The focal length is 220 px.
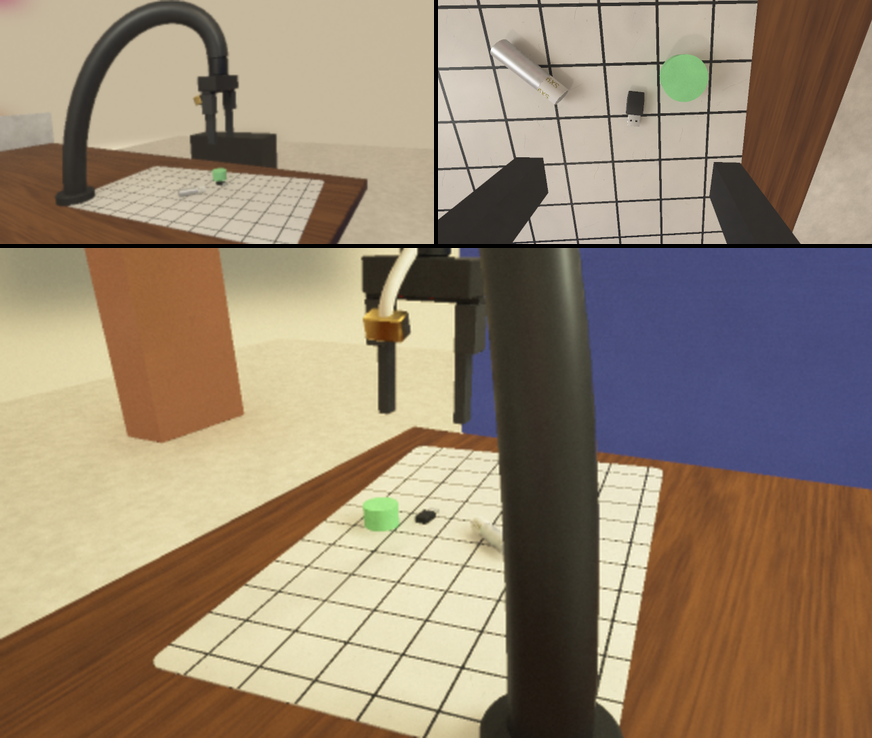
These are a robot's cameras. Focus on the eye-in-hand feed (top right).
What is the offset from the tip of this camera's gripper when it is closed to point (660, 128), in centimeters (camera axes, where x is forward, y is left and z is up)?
(12.1, -1.8, 2.0)

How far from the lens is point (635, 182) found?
0.244 metres

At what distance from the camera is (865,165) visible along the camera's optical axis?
43.59 inches

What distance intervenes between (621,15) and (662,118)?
0.335ft

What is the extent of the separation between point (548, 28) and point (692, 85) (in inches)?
5.37

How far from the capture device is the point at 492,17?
0.190m

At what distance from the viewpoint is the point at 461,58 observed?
198mm

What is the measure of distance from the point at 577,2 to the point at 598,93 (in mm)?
80

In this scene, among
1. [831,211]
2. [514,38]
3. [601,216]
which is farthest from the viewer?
[831,211]

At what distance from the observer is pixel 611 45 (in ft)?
0.658

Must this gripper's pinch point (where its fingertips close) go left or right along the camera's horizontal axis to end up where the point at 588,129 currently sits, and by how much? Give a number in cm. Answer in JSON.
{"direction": "left", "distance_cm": 5.6}

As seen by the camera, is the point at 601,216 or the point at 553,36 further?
the point at 601,216

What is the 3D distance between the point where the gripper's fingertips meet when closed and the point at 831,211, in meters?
1.513

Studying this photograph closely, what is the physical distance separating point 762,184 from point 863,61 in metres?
1.100

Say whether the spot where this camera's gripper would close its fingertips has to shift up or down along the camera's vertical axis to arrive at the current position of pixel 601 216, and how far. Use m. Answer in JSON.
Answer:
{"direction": "down", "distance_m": 0.084}

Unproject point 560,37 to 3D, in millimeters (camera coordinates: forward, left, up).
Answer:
(197, 84, 76)

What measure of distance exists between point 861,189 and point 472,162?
159.8 centimetres

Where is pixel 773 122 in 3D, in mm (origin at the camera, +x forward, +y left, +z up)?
(231, -125, 0)

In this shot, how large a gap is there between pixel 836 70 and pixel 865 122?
1.161m

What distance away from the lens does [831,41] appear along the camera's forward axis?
0.210 m

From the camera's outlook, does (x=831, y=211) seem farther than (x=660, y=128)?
Yes

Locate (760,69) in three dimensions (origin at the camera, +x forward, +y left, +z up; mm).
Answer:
(215, -103, 51)

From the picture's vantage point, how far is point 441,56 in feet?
0.646

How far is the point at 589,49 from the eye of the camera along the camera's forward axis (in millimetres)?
201

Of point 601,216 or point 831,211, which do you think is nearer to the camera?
point 601,216

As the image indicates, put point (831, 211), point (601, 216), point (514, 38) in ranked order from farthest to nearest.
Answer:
point (831, 211) > point (601, 216) > point (514, 38)

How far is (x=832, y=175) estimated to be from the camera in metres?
1.116
